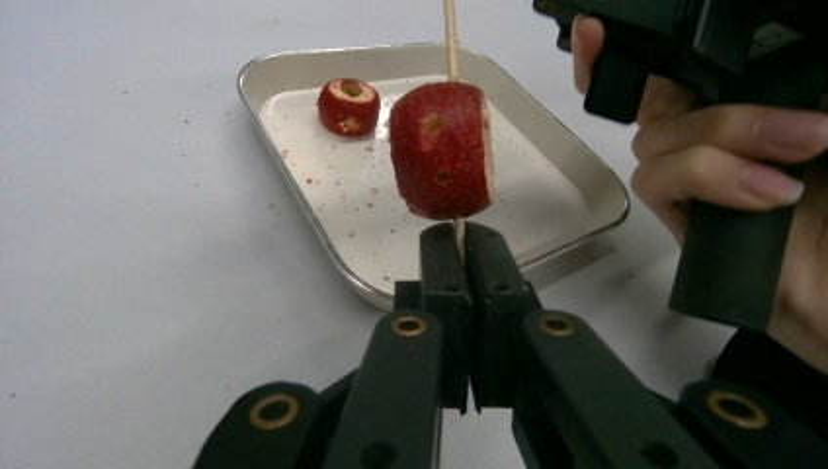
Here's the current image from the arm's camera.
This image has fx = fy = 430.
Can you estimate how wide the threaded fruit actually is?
20mm

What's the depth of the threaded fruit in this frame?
81mm

